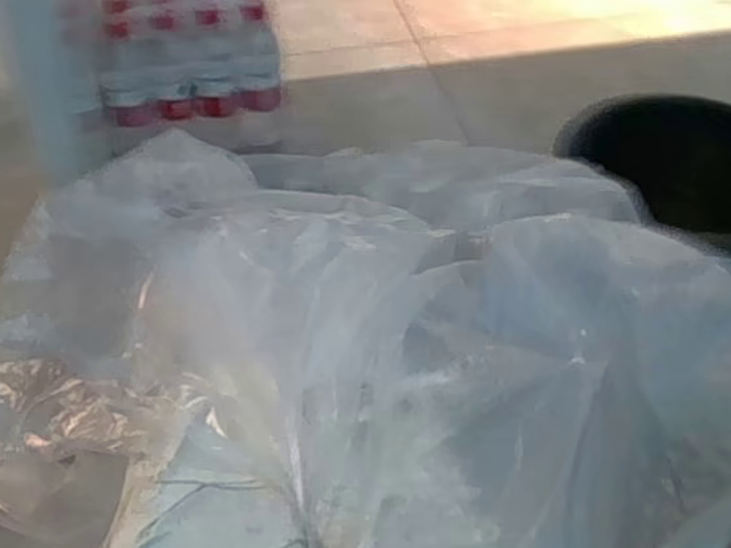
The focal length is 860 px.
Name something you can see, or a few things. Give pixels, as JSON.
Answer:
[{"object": "trash bag", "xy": [407, 376]}]

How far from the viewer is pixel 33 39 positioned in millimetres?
682

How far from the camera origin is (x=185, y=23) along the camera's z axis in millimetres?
1114

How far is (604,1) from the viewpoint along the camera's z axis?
1.591 m

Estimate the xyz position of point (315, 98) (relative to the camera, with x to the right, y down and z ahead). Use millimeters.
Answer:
(-82, -269, 1341)

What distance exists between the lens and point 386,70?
140.6 centimetres

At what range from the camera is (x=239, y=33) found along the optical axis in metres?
1.129

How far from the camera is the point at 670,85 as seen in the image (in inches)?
55.20

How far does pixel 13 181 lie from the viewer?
1173 mm

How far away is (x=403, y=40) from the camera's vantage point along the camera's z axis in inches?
58.24

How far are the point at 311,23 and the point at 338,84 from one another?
200 millimetres

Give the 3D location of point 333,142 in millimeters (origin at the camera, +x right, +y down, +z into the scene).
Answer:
(-50, -187, 1254)
